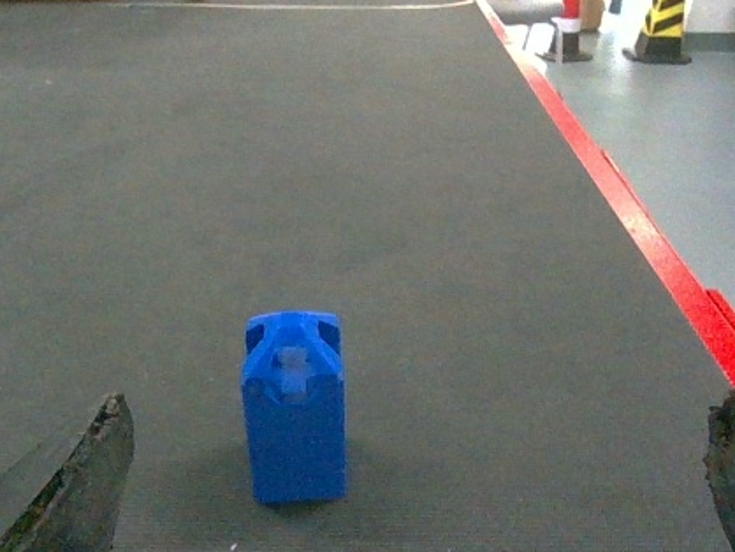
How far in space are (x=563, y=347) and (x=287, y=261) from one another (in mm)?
217

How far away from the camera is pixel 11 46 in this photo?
42.11 inches

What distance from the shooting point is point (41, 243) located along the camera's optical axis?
1.854 feet

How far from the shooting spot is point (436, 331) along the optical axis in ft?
1.54

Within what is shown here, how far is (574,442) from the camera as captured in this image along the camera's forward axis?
0.39 meters

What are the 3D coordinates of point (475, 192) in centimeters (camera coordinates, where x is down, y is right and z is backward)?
(-8.0, 10.2, -66.8)

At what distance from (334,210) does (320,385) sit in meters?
0.34

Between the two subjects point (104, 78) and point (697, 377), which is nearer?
point (697, 377)

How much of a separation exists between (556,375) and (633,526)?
11.2 cm

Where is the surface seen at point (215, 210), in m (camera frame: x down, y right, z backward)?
(-0.059, -0.136, -0.623)

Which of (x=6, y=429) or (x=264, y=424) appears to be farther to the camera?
(x=6, y=429)

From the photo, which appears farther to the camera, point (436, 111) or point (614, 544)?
point (436, 111)

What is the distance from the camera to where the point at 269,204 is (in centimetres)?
63.6

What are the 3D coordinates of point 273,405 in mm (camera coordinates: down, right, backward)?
(57, -42, -312)

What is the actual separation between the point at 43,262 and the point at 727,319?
0.50 m

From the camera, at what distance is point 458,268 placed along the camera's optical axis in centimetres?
54.3

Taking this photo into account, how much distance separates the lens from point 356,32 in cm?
117.4

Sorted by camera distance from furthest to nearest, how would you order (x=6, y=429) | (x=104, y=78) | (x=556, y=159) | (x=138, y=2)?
(x=138, y=2)
(x=104, y=78)
(x=556, y=159)
(x=6, y=429)

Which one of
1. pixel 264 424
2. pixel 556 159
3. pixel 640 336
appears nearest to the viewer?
pixel 264 424

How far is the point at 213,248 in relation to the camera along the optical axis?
1.849ft

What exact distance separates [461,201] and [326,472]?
1.215 ft

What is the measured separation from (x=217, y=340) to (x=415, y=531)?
189 mm

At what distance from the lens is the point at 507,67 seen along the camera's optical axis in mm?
1015
